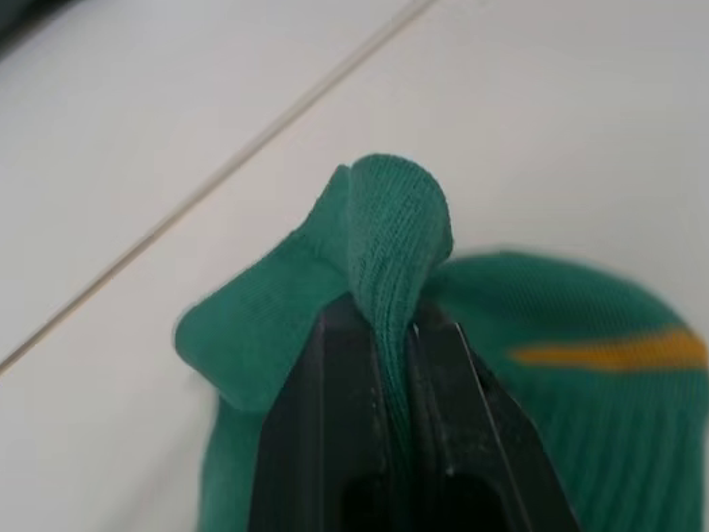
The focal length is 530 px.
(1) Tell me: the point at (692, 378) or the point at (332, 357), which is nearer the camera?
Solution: The point at (332, 357).
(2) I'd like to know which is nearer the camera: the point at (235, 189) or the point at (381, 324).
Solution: The point at (381, 324).
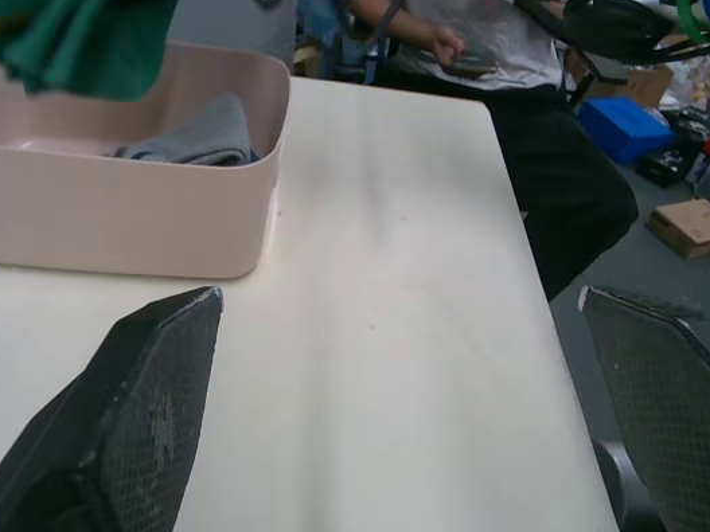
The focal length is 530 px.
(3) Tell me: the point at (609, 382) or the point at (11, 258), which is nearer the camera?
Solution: The point at (609, 382).
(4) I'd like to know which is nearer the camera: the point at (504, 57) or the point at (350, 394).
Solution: The point at (350, 394).
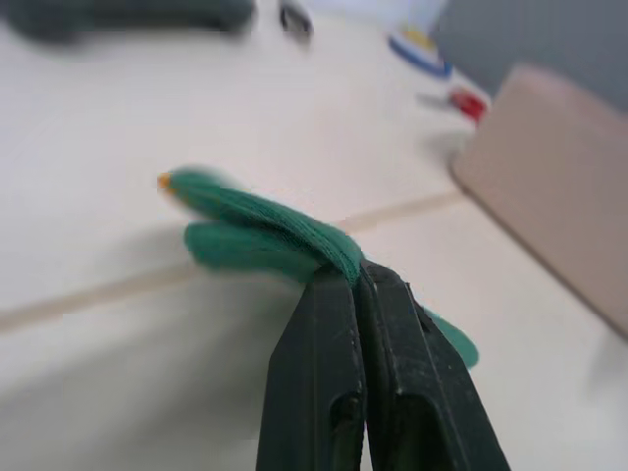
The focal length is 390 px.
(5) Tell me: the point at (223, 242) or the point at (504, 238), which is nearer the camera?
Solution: The point at (223, 242).
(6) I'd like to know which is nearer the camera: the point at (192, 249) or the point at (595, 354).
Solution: The point at (192, 249).
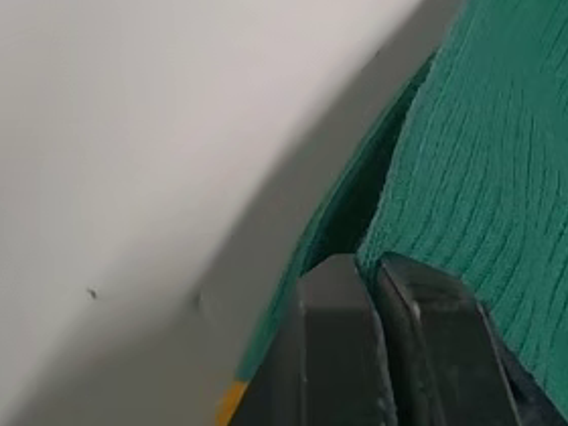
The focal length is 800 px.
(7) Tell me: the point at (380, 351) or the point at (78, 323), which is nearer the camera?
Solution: The point at (380, 351).
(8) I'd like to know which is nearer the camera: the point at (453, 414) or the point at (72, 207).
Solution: The point at (453, 414).
